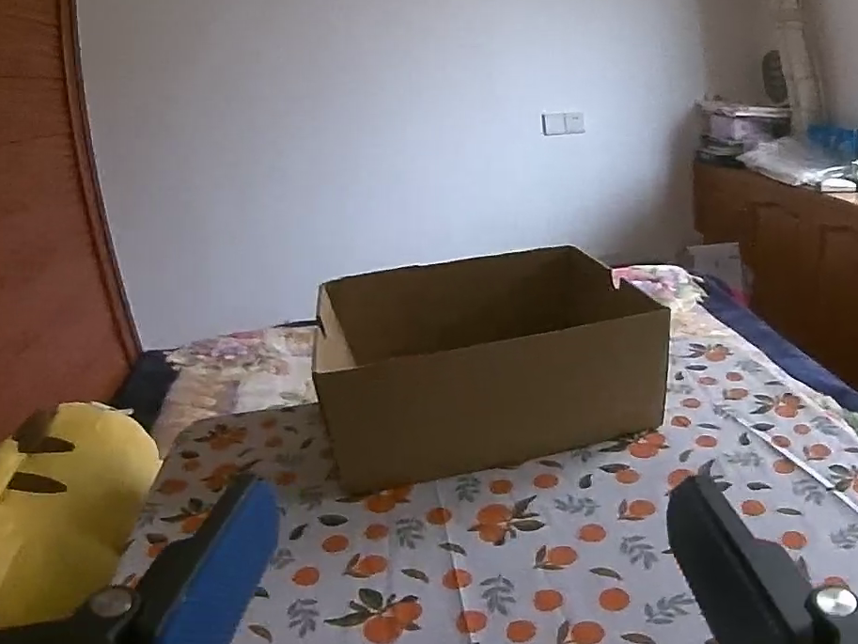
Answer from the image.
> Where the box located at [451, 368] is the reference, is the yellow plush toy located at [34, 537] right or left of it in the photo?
Left.
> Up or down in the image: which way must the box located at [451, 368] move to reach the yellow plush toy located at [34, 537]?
Down.
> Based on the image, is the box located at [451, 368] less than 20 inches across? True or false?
True.
